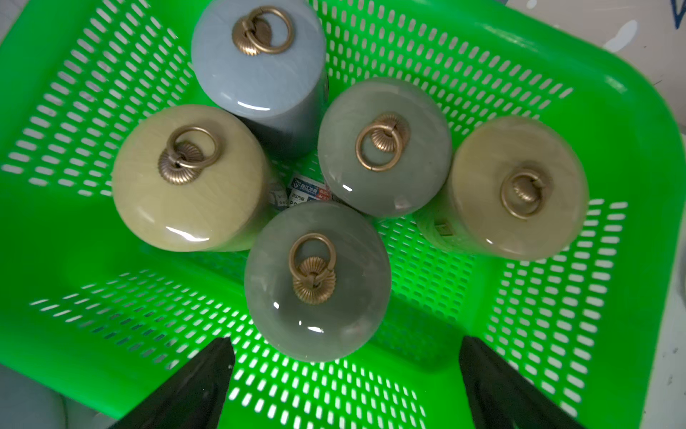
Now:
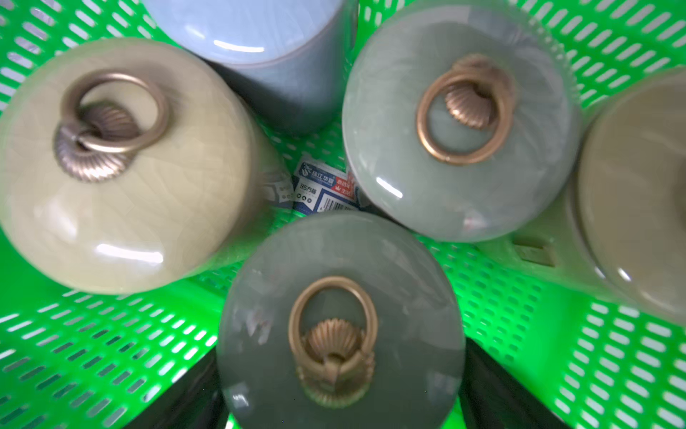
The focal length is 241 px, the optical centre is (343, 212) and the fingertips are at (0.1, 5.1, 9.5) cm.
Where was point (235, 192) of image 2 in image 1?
[255, 190]
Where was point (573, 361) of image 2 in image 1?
[493, 314]
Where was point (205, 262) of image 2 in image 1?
[237, 233]
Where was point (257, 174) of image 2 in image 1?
[266, 183]
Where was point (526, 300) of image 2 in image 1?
[461, 275]
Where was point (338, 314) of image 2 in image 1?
[315, 254]
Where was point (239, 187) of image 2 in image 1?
[258, 188]
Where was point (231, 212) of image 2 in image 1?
[253, 202]
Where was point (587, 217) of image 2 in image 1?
[457, 200]
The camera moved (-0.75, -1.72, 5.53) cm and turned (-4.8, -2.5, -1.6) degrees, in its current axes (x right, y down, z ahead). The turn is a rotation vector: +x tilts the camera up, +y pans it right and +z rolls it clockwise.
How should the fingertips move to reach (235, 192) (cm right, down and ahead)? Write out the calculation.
Match in image 1: (255, 190)
Lens distortion: small
With the camera's turn undone = (255, 190) rotated by (4.8, 2.5, 1.6) degrees = (267, 168)
Parallax in x = 267 - 235 = 32 px
Pixels from centre = 267 - 343 = -76 px
Depth = (focal length * move right - pixels from centre * move ahead) / parallax = (241 * (-0.75) - (-76) * 5.53) / 32 = (-180.75 - (-420.28)) / 32 = 239.53 / 32 = 7.5 cm
Right of the camera = (x - centre x) * depth / focal length = (235 - 343) * 7.5 / 241 = -3.4 cm
Down from the camera = (y - centre y) * depth / focal length = (192 - 212) * 7.5 / 241 = -0.6 cm
Offset = (right, down, depth) - fingertips = (-3.4, -0.6, 7.5) - (0.1, 5.1, 9.5) = (-3.5, -5.7, -2.0) cm
If I closed now, would that point be between the fingertips? no
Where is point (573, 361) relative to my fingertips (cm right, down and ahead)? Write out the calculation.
Match in image 1: (493, 314)
Lens distortion: small
With the camera's turn undone = (493, 314) rotated by (4.8, 2.5, 1.6) degrees = (500, 298)
Parallax in x = 500 - 573 = -73 px
Pixels from centre = 500 - 343 = 157 px
Depth = (focal length * move right - pixels from centre * move ahead) / parallax = (241 * (-0.75) - 157 * 5.53) / (-73) = (-180.75 - 868.21) / (-73) = -1048.96 / (-73) = 14.4 cm
Right of the camera ≈ 13.9 cm
Down from the camera ≈ 8.3 cm
Offset = (right, down, depth) - fingertips = (13.9, 8.3, 14.4) - (0.1, 5.1, 9.5) = (13.8, 3.2, 4.9) cm
If I closed now, would that point be between the fingertips? no
